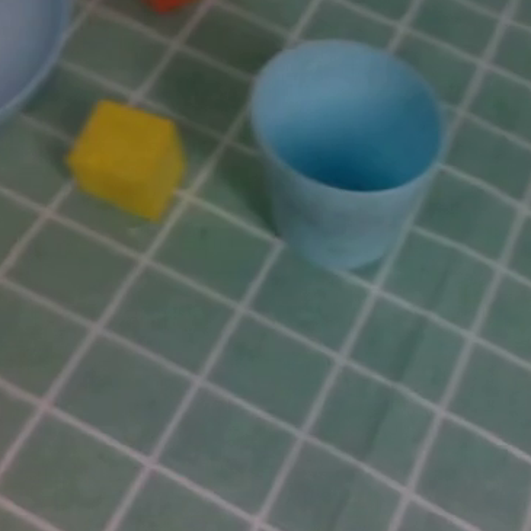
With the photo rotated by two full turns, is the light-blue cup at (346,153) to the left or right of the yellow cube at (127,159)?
right
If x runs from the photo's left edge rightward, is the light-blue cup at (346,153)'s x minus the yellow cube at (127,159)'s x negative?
no
